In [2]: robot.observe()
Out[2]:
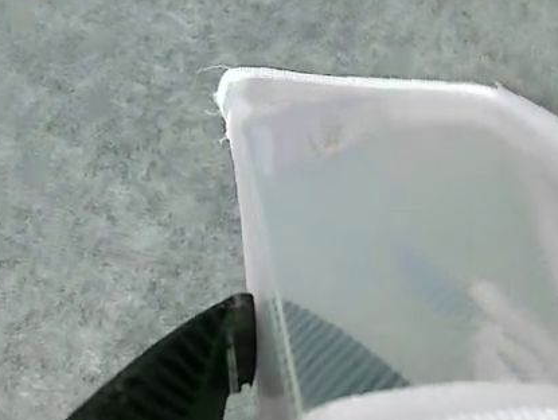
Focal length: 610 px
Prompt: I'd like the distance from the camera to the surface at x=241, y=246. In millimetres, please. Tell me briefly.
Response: Close to 268 mm.

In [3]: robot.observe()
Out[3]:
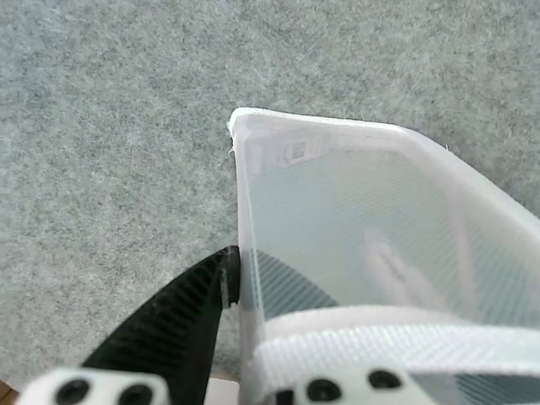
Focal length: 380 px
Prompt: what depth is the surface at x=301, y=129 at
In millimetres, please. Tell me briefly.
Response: Close to 250 mm.

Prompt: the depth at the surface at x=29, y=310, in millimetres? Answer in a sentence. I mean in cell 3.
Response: Its depth is about 263 mm.

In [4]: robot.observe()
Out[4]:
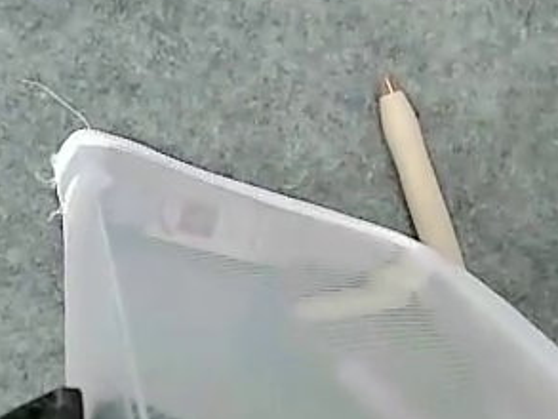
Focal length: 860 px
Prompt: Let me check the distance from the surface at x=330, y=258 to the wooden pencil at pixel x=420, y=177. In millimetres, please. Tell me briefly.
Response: approx 48 mm

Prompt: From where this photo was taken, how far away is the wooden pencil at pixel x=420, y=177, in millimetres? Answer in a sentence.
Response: The depth is 286 mm.

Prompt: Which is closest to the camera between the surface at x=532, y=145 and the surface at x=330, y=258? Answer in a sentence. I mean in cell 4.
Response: The closer one is the surface at x=330, y=258.

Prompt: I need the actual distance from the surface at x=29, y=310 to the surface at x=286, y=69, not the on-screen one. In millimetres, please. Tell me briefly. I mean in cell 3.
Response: Roughly 239 mm in a straight line.

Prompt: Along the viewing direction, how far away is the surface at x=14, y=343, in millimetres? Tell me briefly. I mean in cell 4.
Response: Depth: 260 mm.

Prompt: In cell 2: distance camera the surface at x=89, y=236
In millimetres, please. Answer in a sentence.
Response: I'd say 264 mm.

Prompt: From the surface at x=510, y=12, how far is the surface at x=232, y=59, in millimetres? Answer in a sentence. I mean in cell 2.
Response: That's roughly 125 mm.

